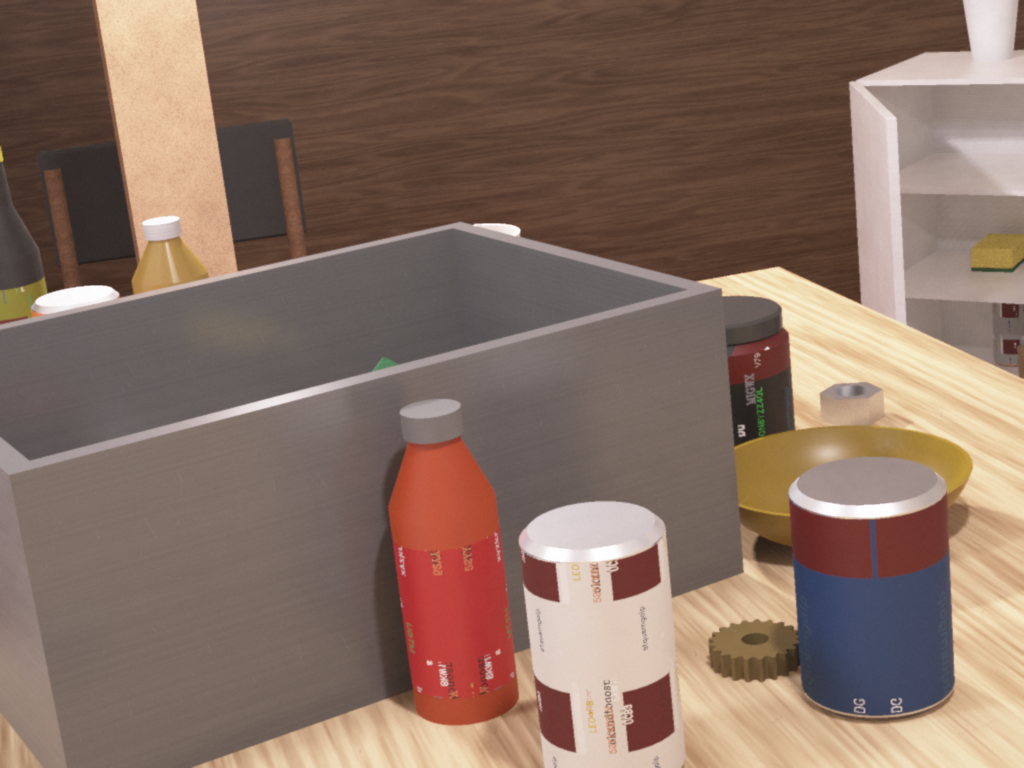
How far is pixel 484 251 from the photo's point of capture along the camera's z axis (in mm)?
1213

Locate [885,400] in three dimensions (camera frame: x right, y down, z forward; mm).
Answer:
(271, 12, 1330)

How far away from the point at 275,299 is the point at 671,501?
1.044 ft

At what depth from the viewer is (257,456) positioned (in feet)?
2.910

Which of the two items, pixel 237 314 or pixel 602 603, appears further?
pixel 237 314

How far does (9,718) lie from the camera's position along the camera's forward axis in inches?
38.08

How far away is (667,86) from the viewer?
4.282 meters

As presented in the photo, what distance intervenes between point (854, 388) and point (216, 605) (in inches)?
22.71

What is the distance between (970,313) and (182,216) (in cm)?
142.4

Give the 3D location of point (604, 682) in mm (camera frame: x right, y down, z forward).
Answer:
(41, 132, 808)

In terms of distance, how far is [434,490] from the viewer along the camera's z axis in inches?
34.81

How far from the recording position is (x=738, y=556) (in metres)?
1.054

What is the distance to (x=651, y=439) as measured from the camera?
100.6cm

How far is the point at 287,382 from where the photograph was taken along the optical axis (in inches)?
47.43

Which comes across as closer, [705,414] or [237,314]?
[705,414]

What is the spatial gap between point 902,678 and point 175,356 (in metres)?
0.522
